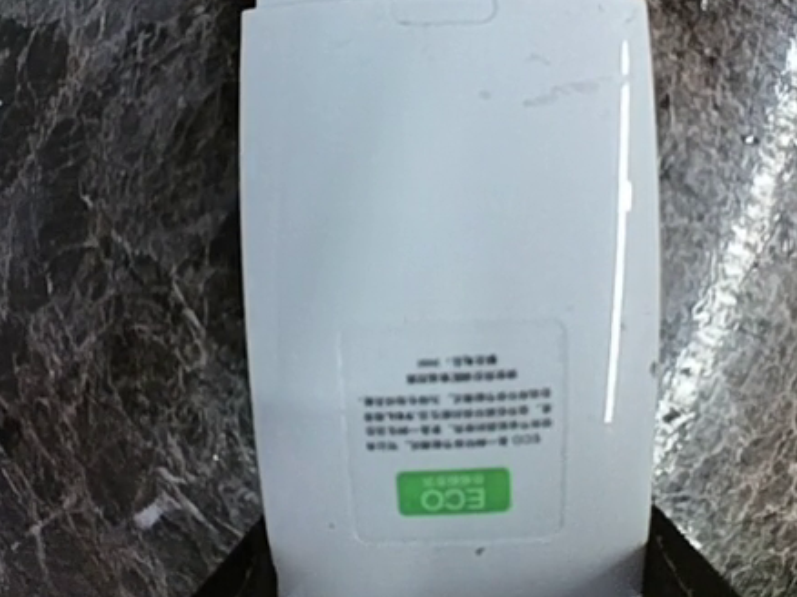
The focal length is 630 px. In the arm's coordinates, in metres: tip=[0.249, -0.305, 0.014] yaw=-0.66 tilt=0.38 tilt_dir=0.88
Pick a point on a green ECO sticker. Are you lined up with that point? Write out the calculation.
Green ECO sticker: pixel (428, 494)
Going straight down, the gripper lands at: (461, 546)
Offset right in the image ~ -0.005 m
Offset up in the image ~ 0.018 m
Image right, in the arm's axes = (cos(yaw), sin(yaw)) = (cos(-0.66), sin(-0.66)) = (0.790, -0.613)
Image up, in the arm's axes = (-sin(yaw), cos(yaw)) = (0.613, 0.790)
Move = offset right * image right + offset up * image up = -0.005 * (0.790, -0.613) + 0.018 * (0.613, 0.790) = (0.007, 0.017) m
Target = tip + move = (0.249, -0.305) + (0.007, 0.017) = (0.256, -0.288) m
Distance to move = sqrt(0.007**2 + 0.017**2) = 0.018 m
Lined up (within 0.02 m)? 0.018 < 0.02, so yes
